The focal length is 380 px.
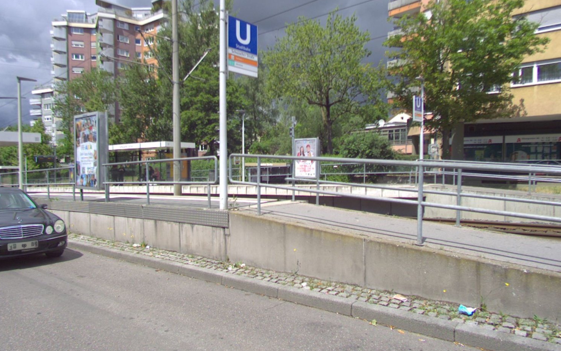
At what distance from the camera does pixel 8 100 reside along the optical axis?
3536 cm

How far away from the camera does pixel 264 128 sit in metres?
61.6

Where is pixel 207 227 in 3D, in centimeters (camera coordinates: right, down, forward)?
(-124, 84, 625)

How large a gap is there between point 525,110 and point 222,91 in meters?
22.3

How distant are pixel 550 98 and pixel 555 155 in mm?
4866

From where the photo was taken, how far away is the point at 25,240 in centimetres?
675

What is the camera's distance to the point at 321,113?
137 feet

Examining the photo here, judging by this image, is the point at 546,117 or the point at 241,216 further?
the point at 546,117

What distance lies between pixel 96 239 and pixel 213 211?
4154mm

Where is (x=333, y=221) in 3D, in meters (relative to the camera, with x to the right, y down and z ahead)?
(0.74, 0.64, 5.44)

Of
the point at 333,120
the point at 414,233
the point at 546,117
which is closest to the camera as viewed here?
the point at 414,233

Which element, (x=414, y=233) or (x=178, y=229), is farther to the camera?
(x=178, y=229)

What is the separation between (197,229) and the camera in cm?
638

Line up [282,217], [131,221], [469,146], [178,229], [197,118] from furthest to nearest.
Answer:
[197,118] > [469,146] > [131,221] > [178,229] > [282,217]

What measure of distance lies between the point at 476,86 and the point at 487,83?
1.71m

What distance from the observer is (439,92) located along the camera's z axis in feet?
72.9

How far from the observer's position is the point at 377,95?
1230 inches

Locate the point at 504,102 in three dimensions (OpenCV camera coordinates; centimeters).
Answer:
(1307, -419, 2319)

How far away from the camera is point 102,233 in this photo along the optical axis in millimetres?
8512

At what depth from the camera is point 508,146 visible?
26497 millimetres

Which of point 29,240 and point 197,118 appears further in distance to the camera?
point 197,118

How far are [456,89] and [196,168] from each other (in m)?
24.9

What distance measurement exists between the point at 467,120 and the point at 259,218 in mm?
23522
